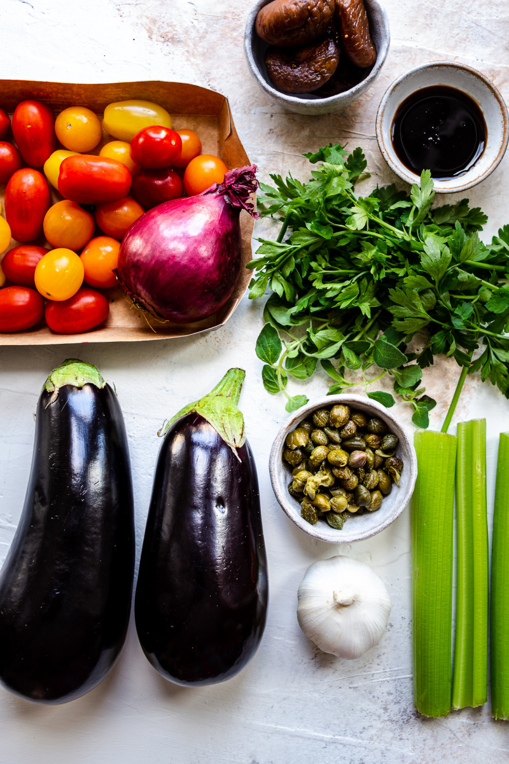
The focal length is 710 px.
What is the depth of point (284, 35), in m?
0.411
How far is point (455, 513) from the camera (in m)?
0.458
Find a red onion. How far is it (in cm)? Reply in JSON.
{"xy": [188, 251], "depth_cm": 41.6}
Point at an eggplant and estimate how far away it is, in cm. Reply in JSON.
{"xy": [203, 545], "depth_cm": 39.7}
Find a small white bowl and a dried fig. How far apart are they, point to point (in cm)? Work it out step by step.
Small white bowl: at (352, 522), depth ~ 43.0 cm
Dried fig: at (302, 66), depth ~ 42.1 cm
Offset across the image ~ 27.3 cm
Depth offset = 43.0 - 42.1 = 0.9 cm
Total distance = sqrt(offset across the image**2 + depth offset**2) = sqrt(27.3**2 + 0.9**2) = 27.3 cm
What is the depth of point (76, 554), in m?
0.399
